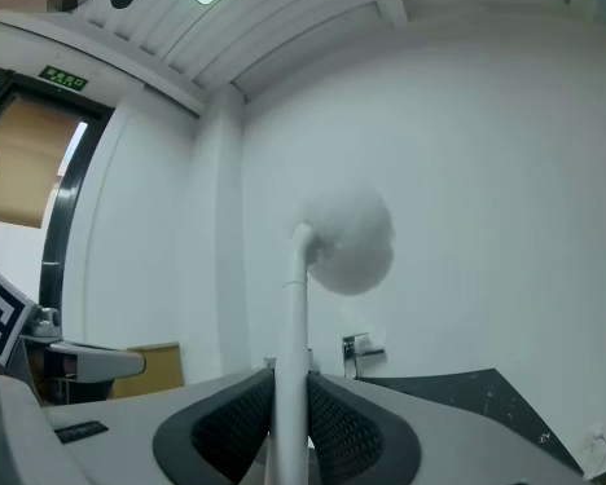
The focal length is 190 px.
Roughly how far is the spot at pixel x=404, y=161 from the spot at pixel x=192, y=136 in the actual scene?
Answer: Estimated: 58.9 inches.
What's the distance from my viewpoint to the spot at pixel x=268, y=86?
Answer: Approximately 53.5 inches.
Estimate how far from the lens the spot at pixel x=192, y=136 is.
Answer: Around 53.0 inches.
depth from camera for the spot at pixel x=429, y=166
Answer: About 27.8 inches from the camera.
Please identify which of the spot at pixel x=385, y=356 and the spot at pixel x=324, y=397 is nearest the camera.
Answer: The spot at pixel x=324, y=397 is nearer.
depth of the spot at pixel x=404, y=161
Answer: That's 29.9 inches.
